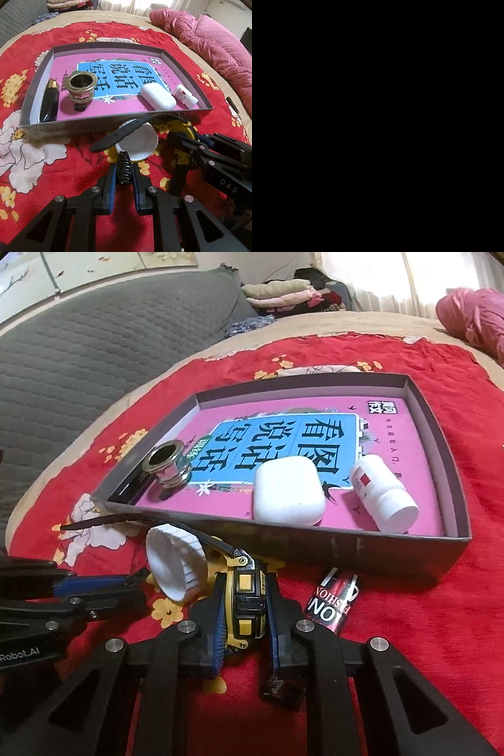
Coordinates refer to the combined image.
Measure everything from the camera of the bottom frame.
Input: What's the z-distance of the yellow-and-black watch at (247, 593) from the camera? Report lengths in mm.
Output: Around 93 mm.
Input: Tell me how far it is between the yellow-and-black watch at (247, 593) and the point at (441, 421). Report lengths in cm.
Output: About 25.9 cm, straight-line.
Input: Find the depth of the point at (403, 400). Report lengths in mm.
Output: Maybe 216 mm.
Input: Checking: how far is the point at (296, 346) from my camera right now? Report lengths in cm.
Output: Somewhere near 48.1 cm.
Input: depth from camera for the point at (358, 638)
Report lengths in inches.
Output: Maybe 3.8 in.
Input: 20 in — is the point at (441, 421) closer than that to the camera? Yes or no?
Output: Yes
